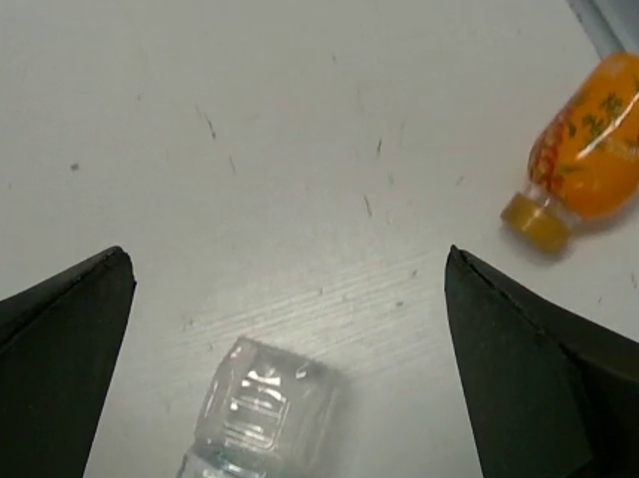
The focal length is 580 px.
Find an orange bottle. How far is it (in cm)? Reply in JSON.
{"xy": [630, 112], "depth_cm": 31.5}
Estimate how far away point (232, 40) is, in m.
0.460
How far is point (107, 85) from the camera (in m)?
0.467
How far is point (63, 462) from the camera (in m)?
0.110
